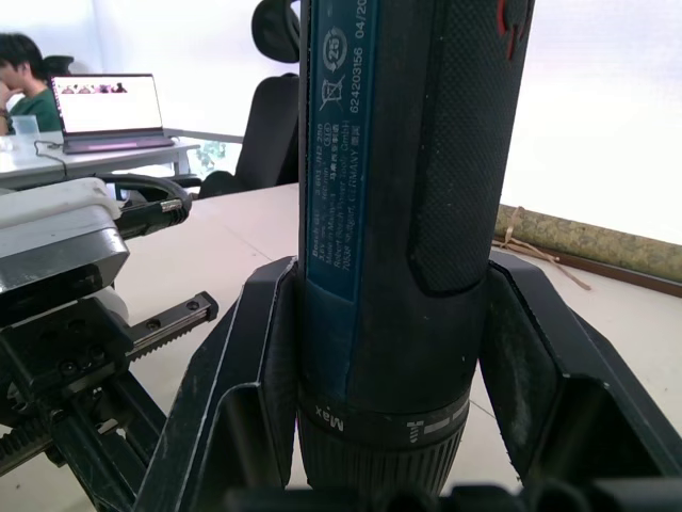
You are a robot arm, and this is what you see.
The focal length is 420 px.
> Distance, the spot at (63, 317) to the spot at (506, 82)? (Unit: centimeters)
14.1 cm
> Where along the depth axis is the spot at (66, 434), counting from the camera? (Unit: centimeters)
12.6 cm
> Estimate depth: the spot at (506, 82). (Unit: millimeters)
62 mm
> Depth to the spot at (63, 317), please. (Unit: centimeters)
13.2 cm
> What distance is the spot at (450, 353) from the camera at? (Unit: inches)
2.9 in
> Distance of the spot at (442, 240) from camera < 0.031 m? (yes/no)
No
